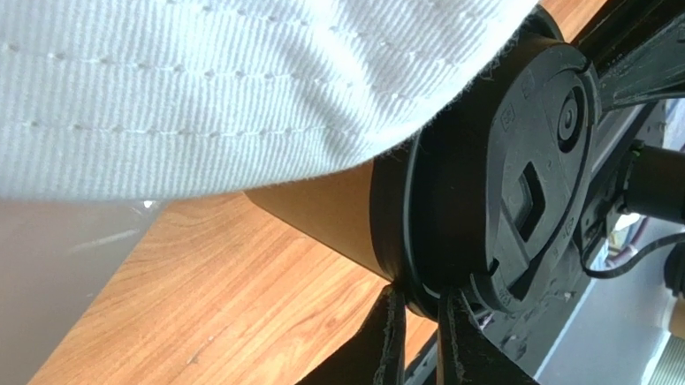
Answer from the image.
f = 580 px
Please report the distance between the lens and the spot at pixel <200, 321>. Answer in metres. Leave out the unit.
0.209

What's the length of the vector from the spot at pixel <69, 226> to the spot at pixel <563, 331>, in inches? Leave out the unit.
16.9

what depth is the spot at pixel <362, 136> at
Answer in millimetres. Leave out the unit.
75

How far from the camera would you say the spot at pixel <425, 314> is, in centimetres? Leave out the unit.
11.7

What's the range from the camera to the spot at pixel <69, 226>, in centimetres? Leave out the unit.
17.0

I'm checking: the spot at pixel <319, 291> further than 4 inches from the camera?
Yes

